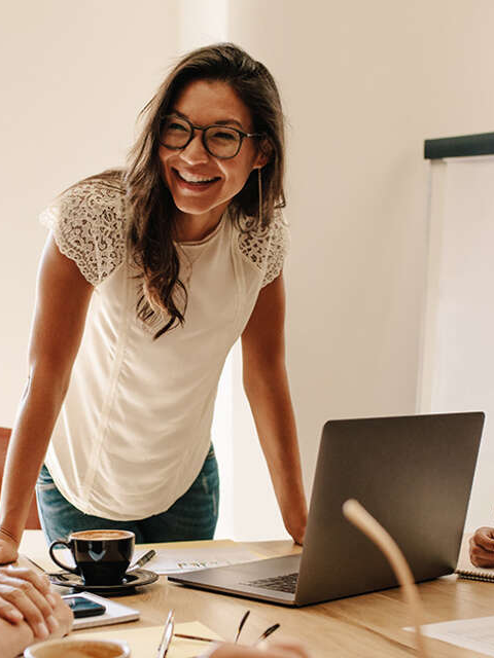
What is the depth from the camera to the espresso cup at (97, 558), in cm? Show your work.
Edges: (48, 553), (133, 553)
Actual size across the line of sight ≈ 11.9 cm
Apparent size = 133 − 48 = 85 px
Focal length ≈ 1040 px
Depth = focal length × actual size ÷ apparent size = 1040 × 11.9 ÷ 85 = 145.6 cm
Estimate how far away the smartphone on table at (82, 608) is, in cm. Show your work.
Edges: (69, 607), (105, 607)
Actual size across the line of sight ≈ 4.6 cm
Apparent size = 105 − 69 = 36 px
Depth = focal length × actual size ÷ apparent size = 1040 × 4.6 ÷ 36 = 132.9 cm
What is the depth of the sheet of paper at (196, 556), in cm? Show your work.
Edges: (144, 568), (259, 551)
Actual size across the line of sight ≈ 19.4 cm
Apparent size = √((259 − 144)² + (568 − 551)²) = 116 px
Depth = focal length × actual size ÷ apparent size = 1040 × 19.4 ÷ 116 = 173.9 cm
